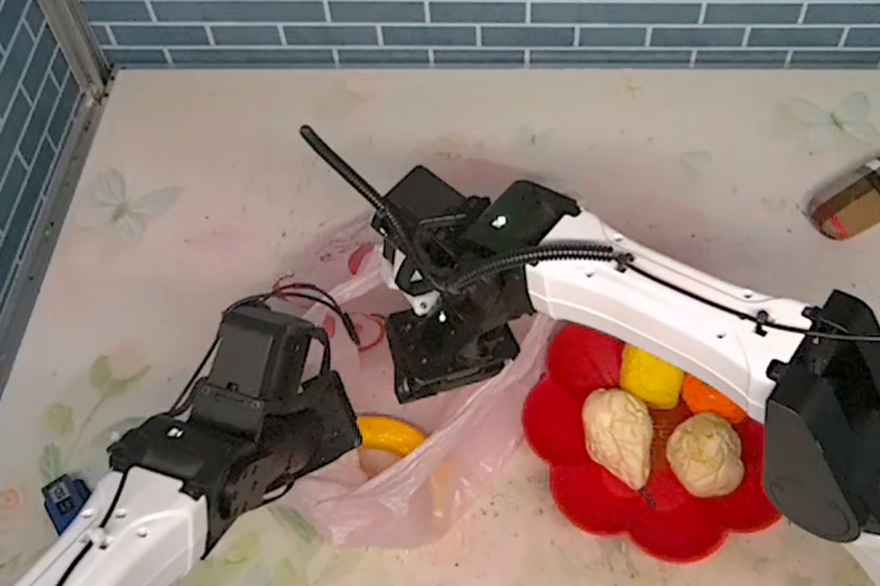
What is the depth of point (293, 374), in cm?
69.0
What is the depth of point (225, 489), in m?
0.604
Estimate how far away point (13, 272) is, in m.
1.092
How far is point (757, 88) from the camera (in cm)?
123.6
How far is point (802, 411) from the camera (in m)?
0.530
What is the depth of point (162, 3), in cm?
119.2
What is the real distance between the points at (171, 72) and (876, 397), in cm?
99.3
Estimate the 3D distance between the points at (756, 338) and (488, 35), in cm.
73.6
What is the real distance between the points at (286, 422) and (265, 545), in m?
0.213
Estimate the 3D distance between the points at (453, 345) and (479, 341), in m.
0.021
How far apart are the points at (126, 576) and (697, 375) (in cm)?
33.8
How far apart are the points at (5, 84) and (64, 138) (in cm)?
14.1
